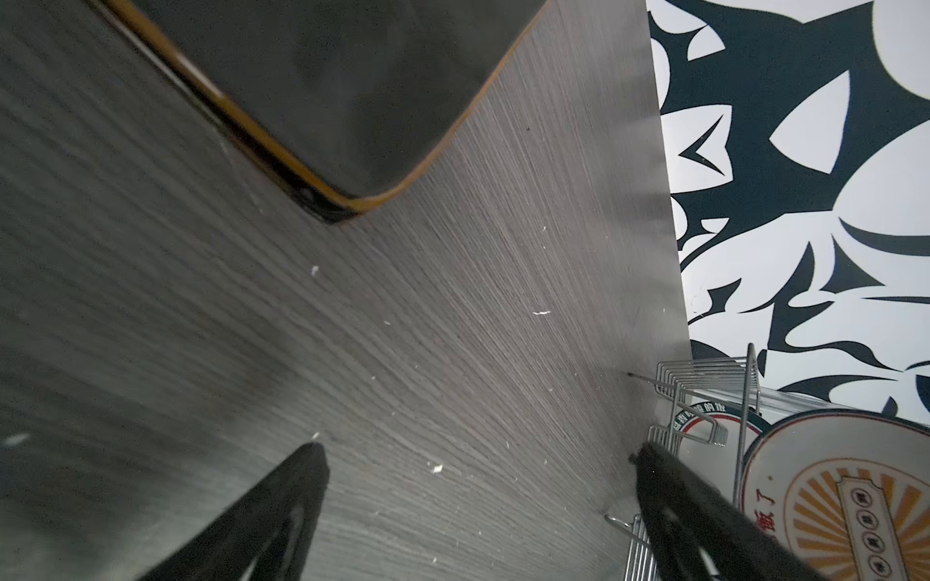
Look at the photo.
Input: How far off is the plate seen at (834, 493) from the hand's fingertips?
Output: ~37 cm
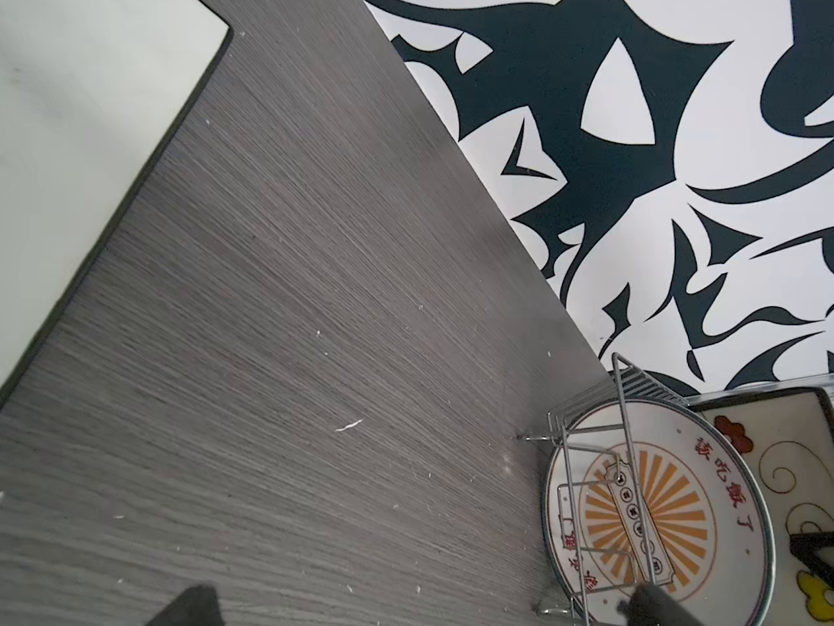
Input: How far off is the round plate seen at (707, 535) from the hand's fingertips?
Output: ~34 cm
